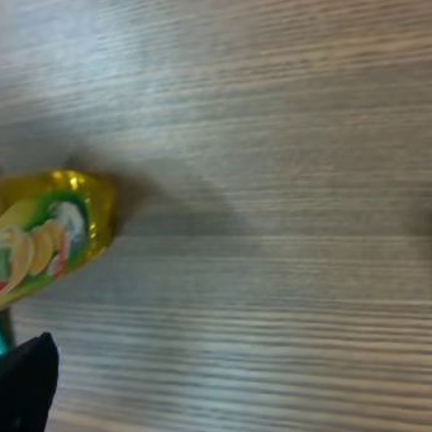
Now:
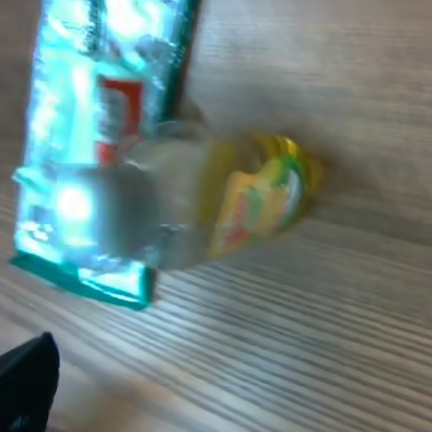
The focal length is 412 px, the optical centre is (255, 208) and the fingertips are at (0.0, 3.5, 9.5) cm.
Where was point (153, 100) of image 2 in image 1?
out of view
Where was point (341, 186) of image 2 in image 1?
[134, 198]
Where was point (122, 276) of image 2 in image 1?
out of view
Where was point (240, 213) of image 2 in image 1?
out of view
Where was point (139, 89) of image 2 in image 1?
out of view
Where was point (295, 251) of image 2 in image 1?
[117, 270]
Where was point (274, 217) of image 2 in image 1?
[53, 253]
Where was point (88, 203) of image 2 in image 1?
out of view
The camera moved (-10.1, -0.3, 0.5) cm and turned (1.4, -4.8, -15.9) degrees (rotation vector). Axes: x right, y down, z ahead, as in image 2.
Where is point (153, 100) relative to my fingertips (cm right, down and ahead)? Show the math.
In image 1: out of view, so can't triangulate
Estimated depth ≈ 27.8 cm
Right of the camera = (x − centre x) × depth ÷ focal length = (153 − 255) × 27.8 ÷ 412 = -6.9 cm
Down from the camera = (y − centre y) × depth ÷ focal length = (100 − 208) × 27.8 ÷ 412 = -7.3 cm
From the fingertips = (right, down, depth) − fingertips = (-6.9, -7.3, 27.8) − (0.0, 3.5, 9.5) = (-6.9, -10.8, 18.3) cm
Is that point where the fingertips would close? no
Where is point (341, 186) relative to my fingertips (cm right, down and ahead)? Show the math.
In image 1: (134, 198)
Lens distortion: small
Corrected for the turn = (134, 198) rotated by (-1.4, 4.8, 15.9) degrees = (176, 181)
Parallax in x = 176 − 341 = -165 px
Pixels from centre = 176 − 255 = -79 px
Depth = (focal length × move right − pixels from centre × move ahead) ÷ parallax = (412 × (-10.1) − (-79) × 0.5) ÷ (-165) = (-4161.2 − (-39.5)) ÷ (-165) = -4121.7 ÷ (-165) = 25.0 cm
Right of the camera = (x − centre x) × depth ÷ focal length = (341 − 255) × 25.0 ÷ 412 = 5.2 cm
Down from the camera = (y − centre y) × depth ÷ focal length = (186 − 208) × 25.0 ÷ 412 = -1.3 cm
From the fingertips = (right, down, depth) − fingertips = (5.2, -1.3, 25.0) − (0.0, 3.5, 9.5) = (5.2, -4.8, 15.5) cm
Is that point where the fingertips would close? no
